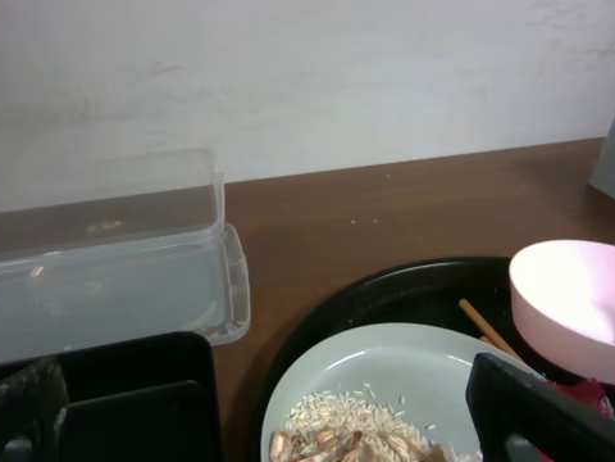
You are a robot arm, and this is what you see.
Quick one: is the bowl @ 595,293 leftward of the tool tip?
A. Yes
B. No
B
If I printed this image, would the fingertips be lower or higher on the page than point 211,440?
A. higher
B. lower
A
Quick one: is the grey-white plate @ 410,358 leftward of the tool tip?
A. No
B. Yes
A
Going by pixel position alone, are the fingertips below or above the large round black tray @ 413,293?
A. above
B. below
B
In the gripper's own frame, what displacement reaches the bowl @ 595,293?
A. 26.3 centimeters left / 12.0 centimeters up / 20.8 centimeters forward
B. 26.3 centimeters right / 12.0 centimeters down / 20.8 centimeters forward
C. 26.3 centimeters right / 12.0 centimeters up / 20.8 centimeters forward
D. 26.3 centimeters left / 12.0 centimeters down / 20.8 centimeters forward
B
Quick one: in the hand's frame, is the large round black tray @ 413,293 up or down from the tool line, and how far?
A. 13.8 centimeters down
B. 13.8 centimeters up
A
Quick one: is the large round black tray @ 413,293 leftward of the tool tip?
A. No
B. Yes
A
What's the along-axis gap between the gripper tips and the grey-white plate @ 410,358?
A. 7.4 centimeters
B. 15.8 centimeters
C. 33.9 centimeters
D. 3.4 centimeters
B
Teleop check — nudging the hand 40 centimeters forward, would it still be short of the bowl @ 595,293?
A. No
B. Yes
A
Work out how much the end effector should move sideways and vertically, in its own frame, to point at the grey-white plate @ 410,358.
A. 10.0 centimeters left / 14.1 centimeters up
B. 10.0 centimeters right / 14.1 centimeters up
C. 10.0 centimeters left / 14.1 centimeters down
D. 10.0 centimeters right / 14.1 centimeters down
D
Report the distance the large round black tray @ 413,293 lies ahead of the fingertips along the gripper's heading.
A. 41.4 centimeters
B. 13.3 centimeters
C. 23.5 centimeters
C
